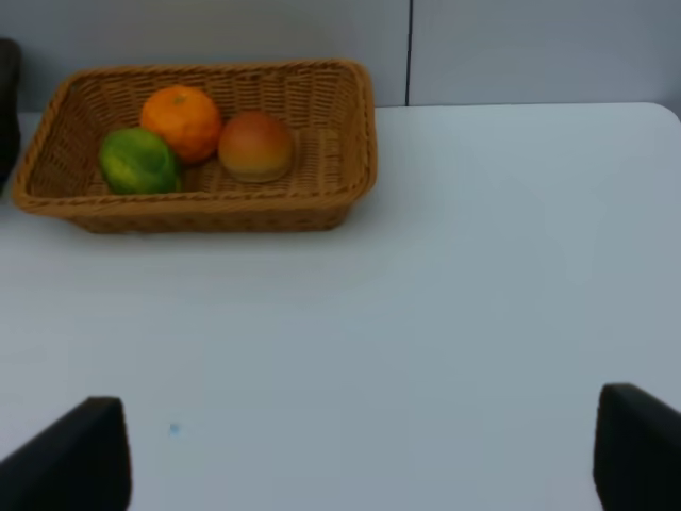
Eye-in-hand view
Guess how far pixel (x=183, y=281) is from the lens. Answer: Roughly 53.8 cm from the viewpoint.
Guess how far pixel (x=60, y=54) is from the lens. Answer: Roughly 63.5 cm from the viewpoint.
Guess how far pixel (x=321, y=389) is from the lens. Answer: Roughly 46.3 cm from the viewpoint.
